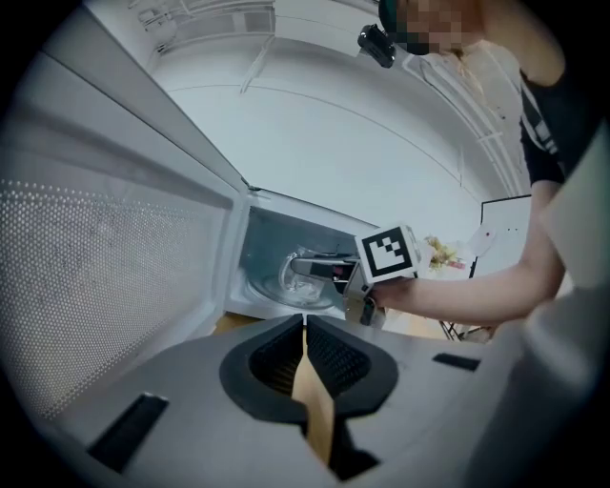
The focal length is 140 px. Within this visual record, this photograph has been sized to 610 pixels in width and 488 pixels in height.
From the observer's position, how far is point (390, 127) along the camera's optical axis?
41.26 inches

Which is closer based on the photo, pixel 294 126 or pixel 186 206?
pixel 186 206

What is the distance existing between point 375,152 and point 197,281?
56.00 inches

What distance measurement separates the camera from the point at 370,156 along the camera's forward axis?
3.386ft

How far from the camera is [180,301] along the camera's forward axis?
0.121m

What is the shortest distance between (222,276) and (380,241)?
0.237m

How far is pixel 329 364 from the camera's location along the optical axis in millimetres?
75

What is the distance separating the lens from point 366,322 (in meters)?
0.202

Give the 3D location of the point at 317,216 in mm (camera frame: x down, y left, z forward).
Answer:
(-50, -26, 259)

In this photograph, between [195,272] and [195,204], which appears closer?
[195,204]

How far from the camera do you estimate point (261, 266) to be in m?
0.490

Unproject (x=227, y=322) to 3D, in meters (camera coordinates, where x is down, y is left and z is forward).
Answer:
(0.153, 0.149, 0.241)

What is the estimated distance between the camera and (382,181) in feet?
3.422

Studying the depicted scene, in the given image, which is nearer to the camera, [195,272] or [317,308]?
[195,272]

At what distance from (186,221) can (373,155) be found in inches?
53.84

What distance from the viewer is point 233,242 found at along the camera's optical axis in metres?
0.222

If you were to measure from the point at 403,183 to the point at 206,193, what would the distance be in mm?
1476

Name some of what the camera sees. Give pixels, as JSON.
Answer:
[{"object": "cup", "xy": [297, 277]}, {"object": "glass turntable", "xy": [285, 297]}]
